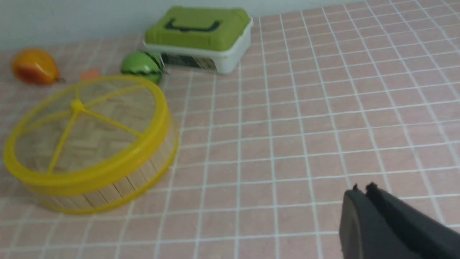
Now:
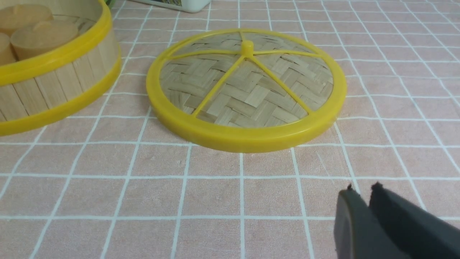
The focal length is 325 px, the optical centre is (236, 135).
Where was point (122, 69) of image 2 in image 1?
[179, 142]
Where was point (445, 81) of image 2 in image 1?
[444, 127]
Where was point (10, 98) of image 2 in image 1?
[111, 189]
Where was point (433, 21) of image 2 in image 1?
[440, 55]
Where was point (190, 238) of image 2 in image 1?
out of view
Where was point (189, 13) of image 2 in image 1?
[223, 75]
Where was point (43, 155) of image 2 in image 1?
[138, 226]
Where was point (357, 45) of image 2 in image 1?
[368, 94]
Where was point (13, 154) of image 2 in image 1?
[117, 227]
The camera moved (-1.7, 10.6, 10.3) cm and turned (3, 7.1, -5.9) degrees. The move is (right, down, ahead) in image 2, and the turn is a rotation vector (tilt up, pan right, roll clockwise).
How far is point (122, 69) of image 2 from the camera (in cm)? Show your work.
Same point in image 1: (179, 142)
Lens distortion: small
With the camera's turn undone = (179, 142) rotated by (-3, -7.1, 5.9) degrees = (135, 151)
Parallax in y = 151 − 69 = 82 px
Pixels from centre = 151 − 135 = 16 px
Depth = (focal length × move down − pixels from centre × move ahead) / parallax = (325 × 10.6 − 16 × 10.3) / 82 = (3445 − 164.8) / 82 = 3280.2 / 82 = 40.0 cm
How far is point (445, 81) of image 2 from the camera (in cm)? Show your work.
Same point in image 1: (444, 127)
Lens distortion: small
With the camera's turn undone = (444, 127) rotated by (-3, -7.1, 5.9) degrees = (390, 162)
Parallax in y = 162 − 81 = 81 px
Pixels from centre = 162 − 135 = 27 px
Depth = (focal length × move down − pixels from centre × move ahead) / parallax = (325 × 10.6 − 27 × 10.3) / 81 = (3445 − 278.1) / 81 = 3166.9 / 81 = 39.1 cm
